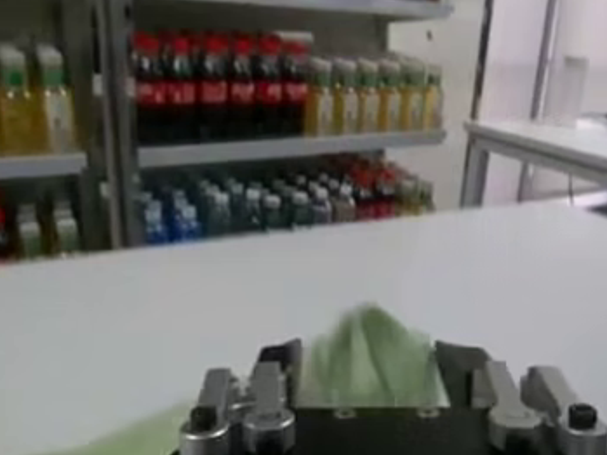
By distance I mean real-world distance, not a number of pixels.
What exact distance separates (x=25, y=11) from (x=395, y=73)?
0.91m

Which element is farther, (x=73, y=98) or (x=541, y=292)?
(x=73, y=98)

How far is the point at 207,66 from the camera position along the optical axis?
1.31 metres

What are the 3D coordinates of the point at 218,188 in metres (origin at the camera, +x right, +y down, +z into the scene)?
(-0.220, -0.103, 1.510)

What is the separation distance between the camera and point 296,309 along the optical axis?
49.3cm

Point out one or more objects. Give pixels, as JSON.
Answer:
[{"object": "green shirt", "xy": [369, 351]}]

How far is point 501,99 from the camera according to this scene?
257.6cm

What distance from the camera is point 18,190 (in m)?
1.37

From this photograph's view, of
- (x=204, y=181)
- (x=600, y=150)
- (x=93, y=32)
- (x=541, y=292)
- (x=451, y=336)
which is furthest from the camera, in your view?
(x=204, y=181)

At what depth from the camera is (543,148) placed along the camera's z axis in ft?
4.21

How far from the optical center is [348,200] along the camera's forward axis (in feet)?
5.11

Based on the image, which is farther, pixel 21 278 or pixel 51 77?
pixel 51 77

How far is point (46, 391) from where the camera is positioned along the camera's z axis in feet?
1.24

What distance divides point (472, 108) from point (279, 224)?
2.089ft

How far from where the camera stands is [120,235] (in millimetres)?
1216

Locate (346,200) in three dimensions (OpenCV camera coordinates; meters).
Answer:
(0.121, -0.074, 1.557)

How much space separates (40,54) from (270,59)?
0.50m

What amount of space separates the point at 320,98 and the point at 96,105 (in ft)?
1.82
